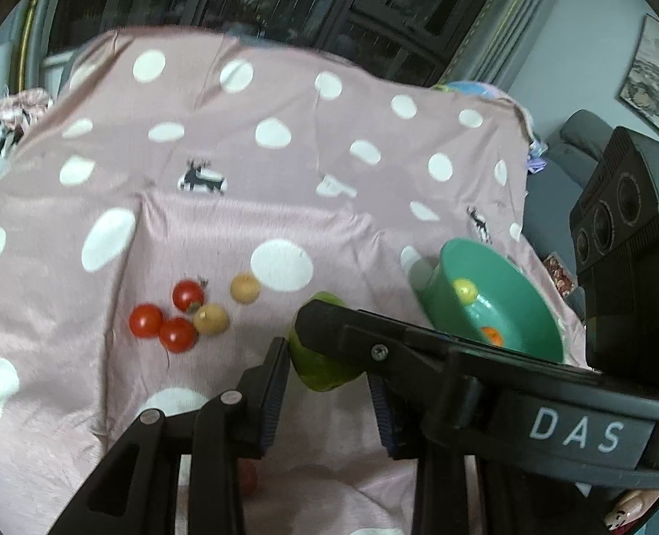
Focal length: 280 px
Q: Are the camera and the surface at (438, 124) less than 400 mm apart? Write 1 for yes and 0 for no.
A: 0
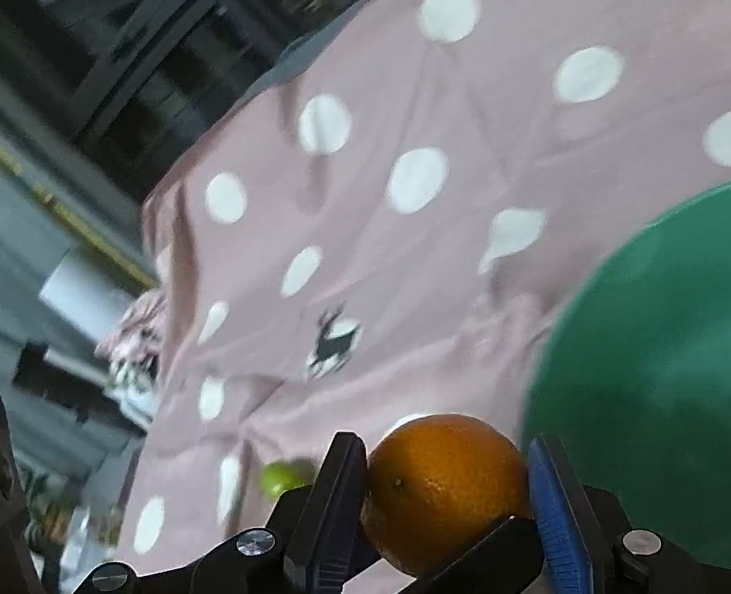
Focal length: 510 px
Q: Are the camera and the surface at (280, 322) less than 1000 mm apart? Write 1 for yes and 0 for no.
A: 1
